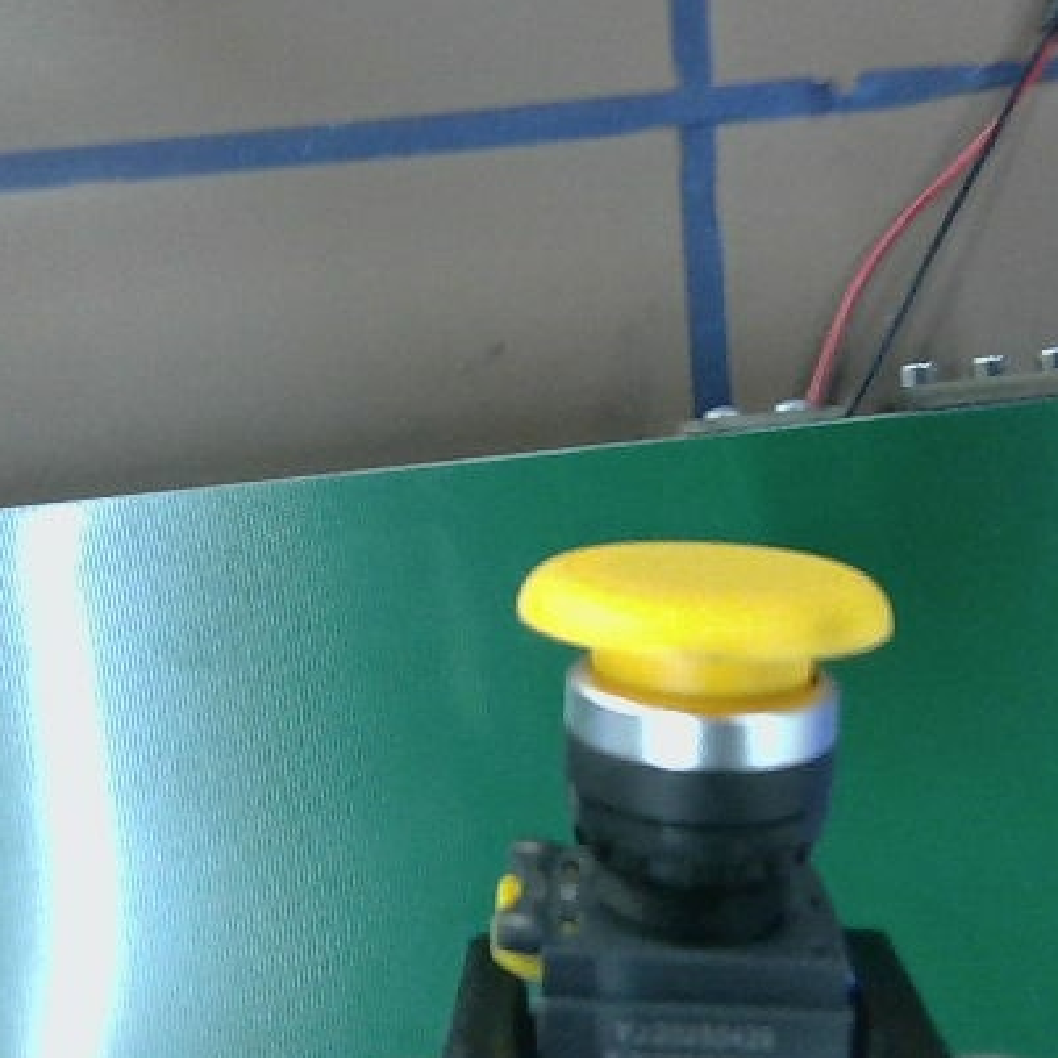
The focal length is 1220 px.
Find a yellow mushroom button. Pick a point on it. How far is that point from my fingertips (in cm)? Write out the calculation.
Where the fingertips would meet: at (674, 1006), depth ≈ 16.0 cm
Yellow mushroom button: at (698, 625), depth ≈ 13.6 cm
Forward = object depth - fingertip depth = 13.6 - 16.0 = -2.4 cm
Right of the fingertips ≈ 0.1 cm
Down from the fingertips ≈ -5.1 cm
Straight-line distance = √(forward² + right² + down²) = √((-2.4)² + 0.1² + (-5.1)²) = 5.6 cm
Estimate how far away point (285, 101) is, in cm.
31.6
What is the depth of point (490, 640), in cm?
25.4
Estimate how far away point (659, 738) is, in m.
0.134
